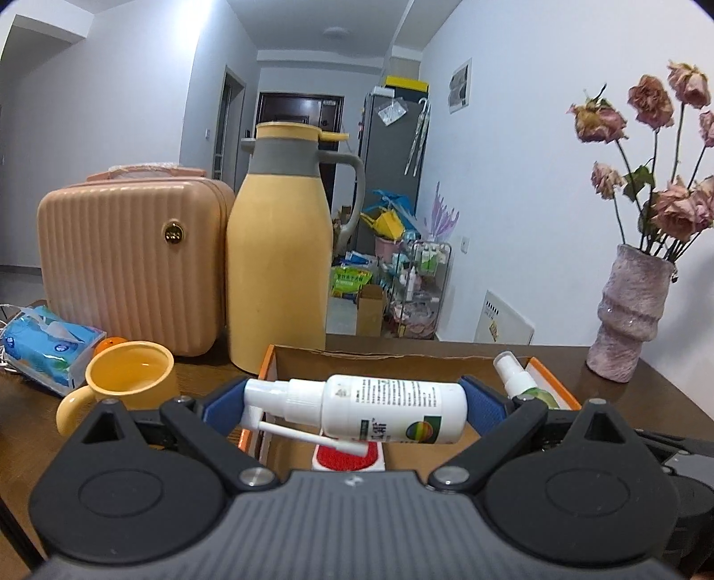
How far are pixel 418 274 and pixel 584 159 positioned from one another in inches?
51.14

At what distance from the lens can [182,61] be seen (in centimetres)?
187.6

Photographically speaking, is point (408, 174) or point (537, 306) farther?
point (408, 174)

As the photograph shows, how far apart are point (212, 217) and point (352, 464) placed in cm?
30.7

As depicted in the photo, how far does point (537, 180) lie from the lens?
1.11 metres

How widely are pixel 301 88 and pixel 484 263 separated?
385.1 cm

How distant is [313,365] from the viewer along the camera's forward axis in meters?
0.37

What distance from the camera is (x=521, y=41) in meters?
1.07

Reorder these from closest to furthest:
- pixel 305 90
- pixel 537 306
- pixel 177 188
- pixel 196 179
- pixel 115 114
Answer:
pixel 177 188
pixel 196 179
pixel 537 306
pixel 115 114
pixel 305 90

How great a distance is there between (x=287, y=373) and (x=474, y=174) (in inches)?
68.47

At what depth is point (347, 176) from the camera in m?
4.21

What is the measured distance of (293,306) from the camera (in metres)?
0.40

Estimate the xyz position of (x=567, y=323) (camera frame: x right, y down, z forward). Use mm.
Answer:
(690, 83, 927)

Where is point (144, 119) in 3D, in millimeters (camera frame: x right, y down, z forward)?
(-1695, -1435, 2001)

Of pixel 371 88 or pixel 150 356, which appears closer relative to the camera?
pixel 150 356

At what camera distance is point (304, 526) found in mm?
46

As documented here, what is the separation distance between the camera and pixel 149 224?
33.7cm

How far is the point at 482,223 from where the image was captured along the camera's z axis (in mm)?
1613

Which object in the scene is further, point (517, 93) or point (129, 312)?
point (517, 93)

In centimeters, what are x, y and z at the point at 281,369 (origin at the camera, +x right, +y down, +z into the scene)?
(-8.5, 8.1, 36.8)

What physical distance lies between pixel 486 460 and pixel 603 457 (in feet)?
0.10

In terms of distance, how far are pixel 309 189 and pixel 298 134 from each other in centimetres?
6.8

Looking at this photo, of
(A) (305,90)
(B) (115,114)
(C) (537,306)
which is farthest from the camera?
(A) (305,90)
